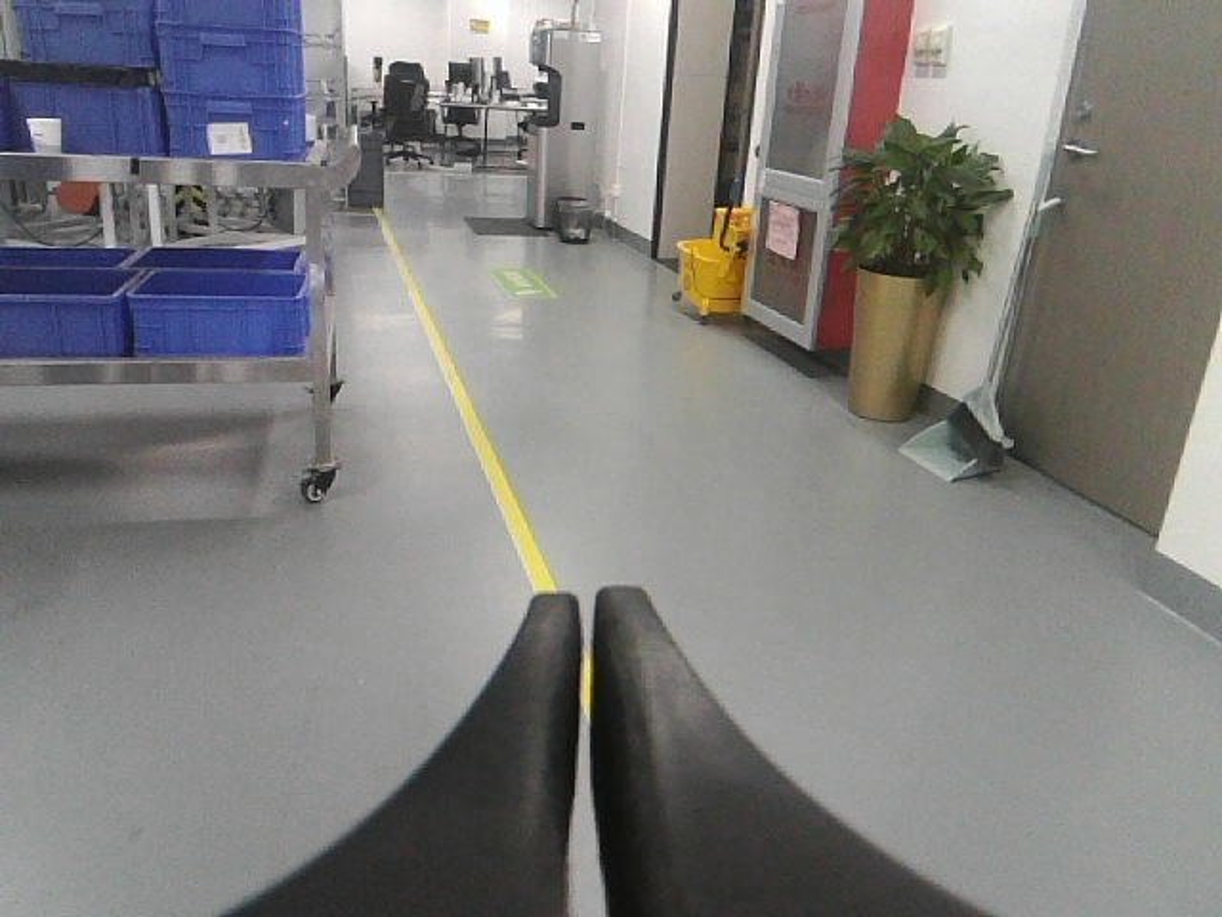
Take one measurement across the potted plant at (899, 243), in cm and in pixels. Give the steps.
Real size ≈ 86.3 cm
Endpoints: (849, 367), (947, 127)
Size in the image = √((947 − 849)² + (367 − 127)²) = 259 px
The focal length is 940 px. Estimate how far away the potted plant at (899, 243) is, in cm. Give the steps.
Depth = focal length × real size ÷ size in the image = 940 × 86.3 ÷ 259 = 313.2 cm
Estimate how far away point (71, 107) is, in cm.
215.2
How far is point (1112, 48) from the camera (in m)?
2.665
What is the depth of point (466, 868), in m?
0.062
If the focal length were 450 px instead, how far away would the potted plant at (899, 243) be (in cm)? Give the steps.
Depth = focal length × real size ÷ size in the image = 450 × 86.3 ÷ 259 = 149.9 cm
